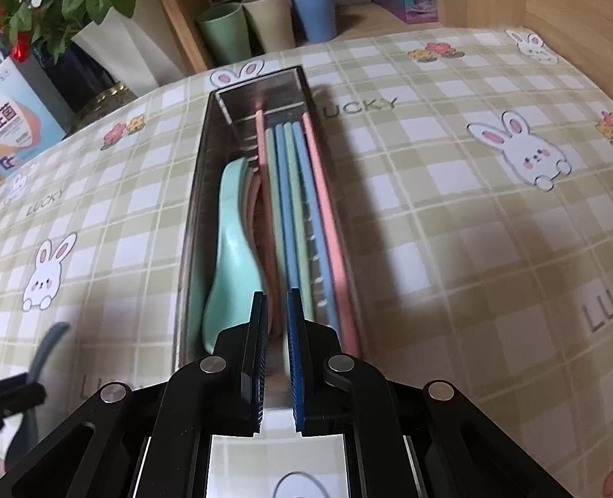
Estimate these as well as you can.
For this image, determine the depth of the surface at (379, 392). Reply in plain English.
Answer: Approximately 71 mm.
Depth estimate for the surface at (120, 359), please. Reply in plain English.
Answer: 188 mm or so.
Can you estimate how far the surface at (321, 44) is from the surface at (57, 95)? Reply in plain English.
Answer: Close to 563 mm.
